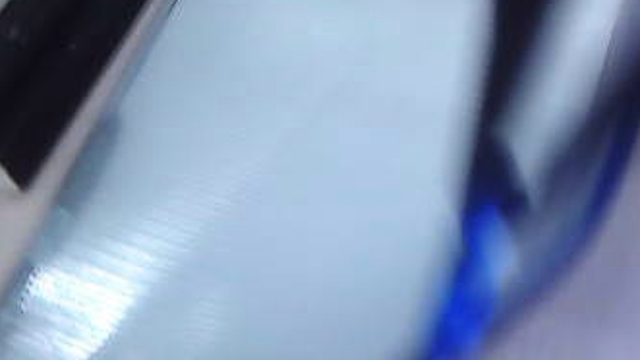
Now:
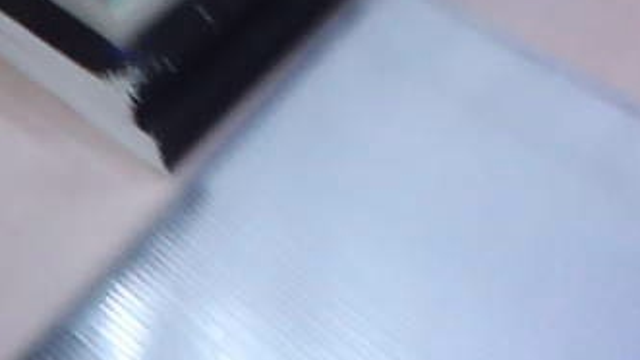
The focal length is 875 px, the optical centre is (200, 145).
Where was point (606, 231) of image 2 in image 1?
[432, 118]
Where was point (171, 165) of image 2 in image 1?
[25, 182]
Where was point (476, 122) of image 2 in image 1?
[297, 61]
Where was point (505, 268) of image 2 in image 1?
[350, 178]
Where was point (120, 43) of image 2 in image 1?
out of view
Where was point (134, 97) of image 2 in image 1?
out of view
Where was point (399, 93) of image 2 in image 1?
[222, 57]
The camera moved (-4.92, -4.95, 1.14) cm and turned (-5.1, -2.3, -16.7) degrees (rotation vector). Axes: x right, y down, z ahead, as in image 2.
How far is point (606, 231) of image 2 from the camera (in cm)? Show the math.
In image 1: (432, 118)
Lens distortion: small
Corrected for the turn = (432, 118) rotated by (5.1, 2.3, 16.7) degrees = (480, 114)
Shift in x = 480 − 606 = -126 px
Pixels from centre = 480 − 200 = 280 px
Depth = (focal length × move right − pixels from centre × move ahead) / shift = (875 × (-4.92) − 280 × 1.14) / (-126) = (-4305 − 319.2) / (-126) = -4624.2 / (-126) = 36.7 cm
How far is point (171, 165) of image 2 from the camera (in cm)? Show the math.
In image 1: (25, 182)
Lens distortion: small
Corrected for the turn = (25, 182) rotated by (5.1, 2.3, 16.7) degrees = (68, 59)
Shift in y = 59 − 165 = -106 px
Pixels from centre = 59 − 145 = -86 px
Depth = (focal length × move down − pixels from centre × move ahead) / shift = (875 × (-4.95) − (-86) × 1.14) / (-106) = (-4331.25 − (-98.04)) / (-106) = -4233.21 / (-106) = 39.9 cm
